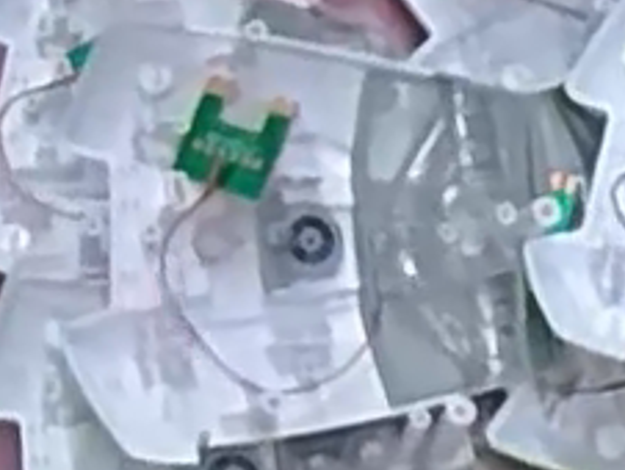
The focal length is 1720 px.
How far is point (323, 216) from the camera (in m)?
0.38
